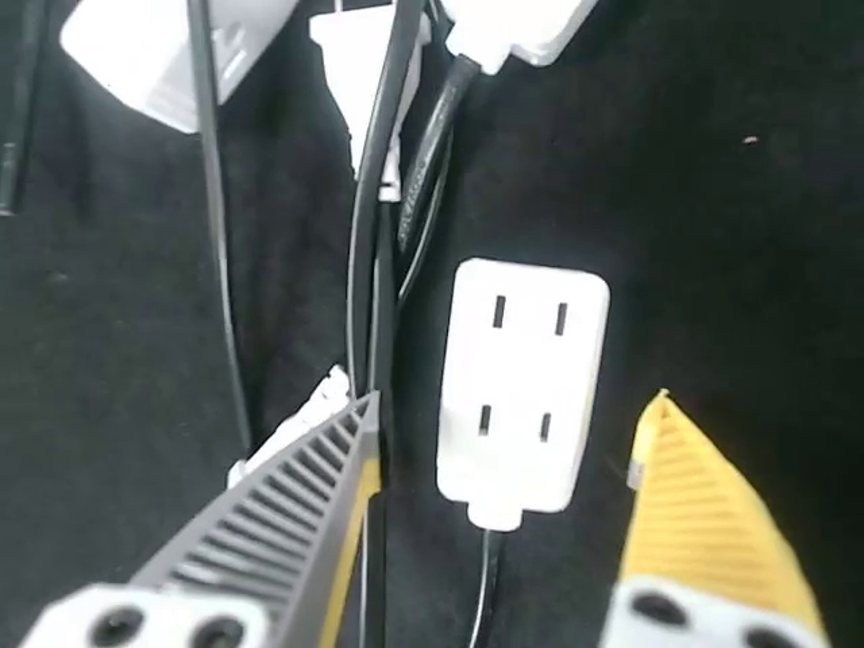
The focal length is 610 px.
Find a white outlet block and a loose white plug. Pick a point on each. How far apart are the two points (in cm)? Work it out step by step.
White outlet block: at (524, 393), depth: about 12.0 cm
Loose white plug: at (353, 69), depth: about 12.7 cm
Gap in the image plane: about 7.4 cm
Depth gap = 12.7 - 12.0 = 0.7 cm
Straight-line distance = sqrt(gap in the image plane^2 + depth gap^2) = sqrt(7.4^2 + 0.7^2) = 7.4 cm
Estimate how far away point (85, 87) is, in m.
0.15
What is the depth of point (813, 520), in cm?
13.2
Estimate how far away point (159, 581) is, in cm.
7.9
